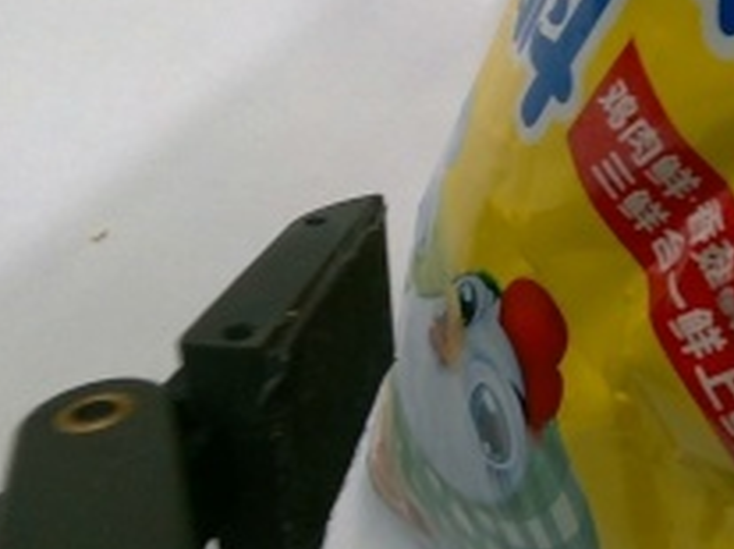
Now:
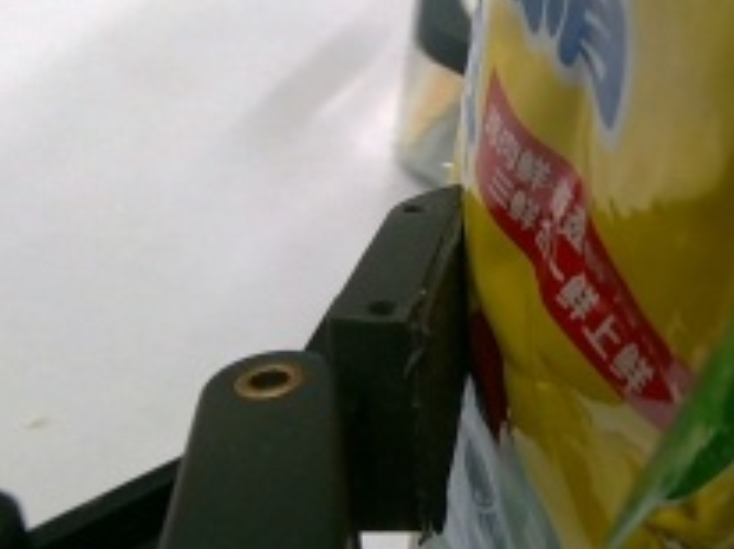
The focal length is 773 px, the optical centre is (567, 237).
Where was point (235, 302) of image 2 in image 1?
[327, 114]
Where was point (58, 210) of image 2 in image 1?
[115, 19]
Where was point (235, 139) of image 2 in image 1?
out of view
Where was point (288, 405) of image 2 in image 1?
on the gripper
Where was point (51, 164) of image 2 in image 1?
out of view
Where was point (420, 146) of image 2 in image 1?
out of view
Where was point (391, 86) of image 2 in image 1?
out of view
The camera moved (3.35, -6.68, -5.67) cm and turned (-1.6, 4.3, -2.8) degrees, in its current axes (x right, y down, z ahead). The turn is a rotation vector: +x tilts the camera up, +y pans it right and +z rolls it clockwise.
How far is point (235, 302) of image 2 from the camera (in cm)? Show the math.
In image 1: (327, 114)
Lens distortion: small
With the camera's turn undone = (327, 114) rotated by (1.6, -4.3, 2.8) degrees = (267, 75)
Disparity in y = 75 - 302 = -227 px
Pixels from centre = 75 - 237 = -162 px
Depth = (focal length * move down - pixels from centre * move ahead) / disparity = (773 * (-6.68) - (-162) * (-5.67)) / (-227) = (-5163.64 - 918.54) / (-227) = -6082.18 / (-227) = 26.8 cm
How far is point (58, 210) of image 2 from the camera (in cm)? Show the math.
In image 1: (115, 19)
Lens distortion: small
With the camera's turn undone = (115, 19) rotated by (1.6, -4.3, 2.8) degrees = (41, -40)
Disparity in y = -40 - 210 = -250 px
Pixels from centre = -40 - 237 = -277 px
Depth = (focal length * move down - pixels from centre * move ahead) / disparity = (773 * (-6.68) - (-277) * (-5.67)) / (-250) = (-5163.64 - 1570.59) / (-250) = -6734.23 / (-250) = 26.9 cm
